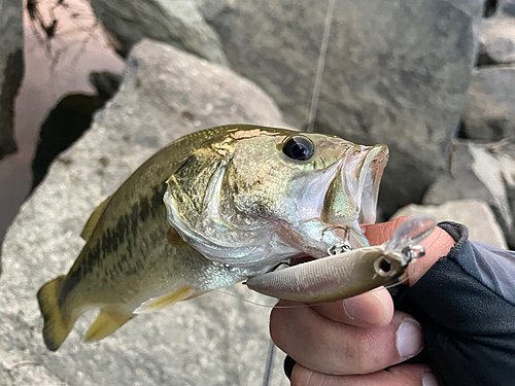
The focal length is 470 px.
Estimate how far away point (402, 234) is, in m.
0.168
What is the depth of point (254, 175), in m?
0.227
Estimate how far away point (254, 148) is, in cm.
23.5
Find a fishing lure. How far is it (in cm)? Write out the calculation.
Pixel: (347, 267)
Edges: (259, 291), (434, 227)
Size in the image = sqrt((434 - 259)^2 + (291 - 227)^2) = 186 px
Physical size: about 7.0 cm
Depth = focal length * physical size / size in the image = 470 * 7.0 / 186 = 17.7 cm
